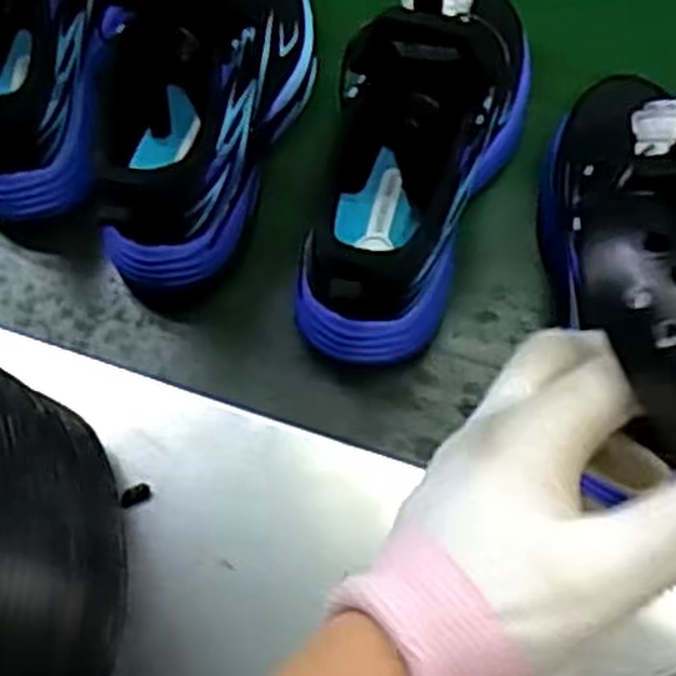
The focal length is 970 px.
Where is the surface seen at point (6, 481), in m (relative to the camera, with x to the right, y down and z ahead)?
(-0.107, 0.046, 0.314)

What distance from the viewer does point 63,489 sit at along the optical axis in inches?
14.23

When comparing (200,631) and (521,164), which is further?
(521,164)

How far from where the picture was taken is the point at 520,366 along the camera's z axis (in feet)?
1.048

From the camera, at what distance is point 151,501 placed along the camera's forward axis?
436mm

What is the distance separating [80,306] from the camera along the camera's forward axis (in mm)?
501

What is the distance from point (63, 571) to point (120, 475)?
9.0cm

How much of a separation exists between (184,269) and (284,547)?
143 millimetres

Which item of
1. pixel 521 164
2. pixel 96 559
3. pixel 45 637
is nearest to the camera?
pixel 45 637

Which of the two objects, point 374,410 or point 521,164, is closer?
point 374,410

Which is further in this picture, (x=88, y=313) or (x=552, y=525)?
(x=88, y=313)

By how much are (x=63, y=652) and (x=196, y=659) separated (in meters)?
0.064

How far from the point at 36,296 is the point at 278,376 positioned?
5.36 inches

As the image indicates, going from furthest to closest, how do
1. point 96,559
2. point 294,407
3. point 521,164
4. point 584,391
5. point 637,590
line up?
point 521,164 > point 294,407 > point 96,559 > point 584,391 > point 637,590

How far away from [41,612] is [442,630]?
0.154m

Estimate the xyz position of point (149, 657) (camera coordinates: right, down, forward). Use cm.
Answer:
(-7.8, 13.3, 40.7)

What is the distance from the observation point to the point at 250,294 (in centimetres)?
50.4

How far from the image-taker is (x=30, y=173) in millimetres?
490

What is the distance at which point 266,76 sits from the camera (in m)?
0.497

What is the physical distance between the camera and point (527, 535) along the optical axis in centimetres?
26.2

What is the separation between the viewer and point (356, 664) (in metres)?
0.261

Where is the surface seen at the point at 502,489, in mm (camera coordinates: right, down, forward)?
(46, 42, 270)

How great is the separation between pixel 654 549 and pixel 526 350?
0.286 feet
